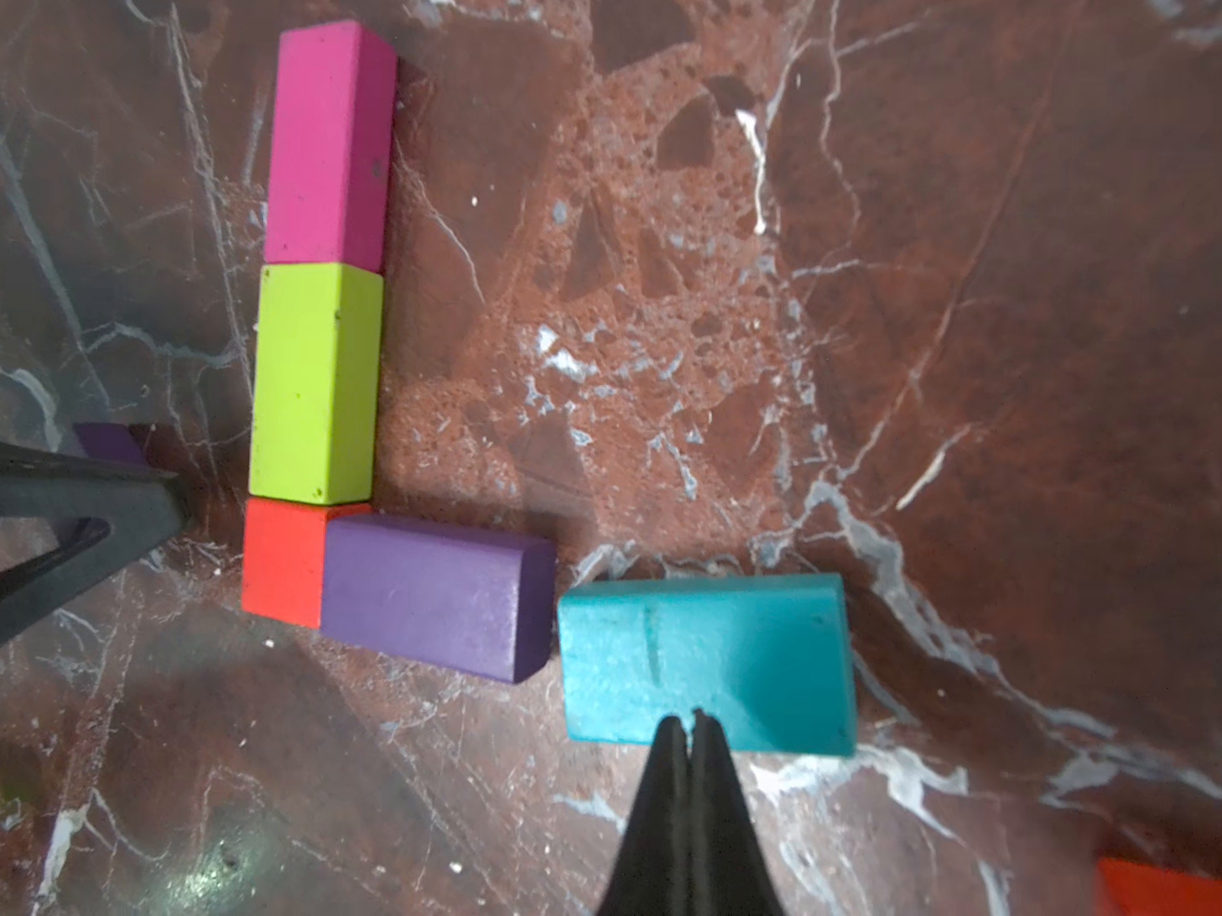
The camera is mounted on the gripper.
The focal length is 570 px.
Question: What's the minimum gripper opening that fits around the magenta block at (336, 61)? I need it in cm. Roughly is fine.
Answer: 3 cm

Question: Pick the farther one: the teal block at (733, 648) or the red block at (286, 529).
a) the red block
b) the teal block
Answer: a) the red block

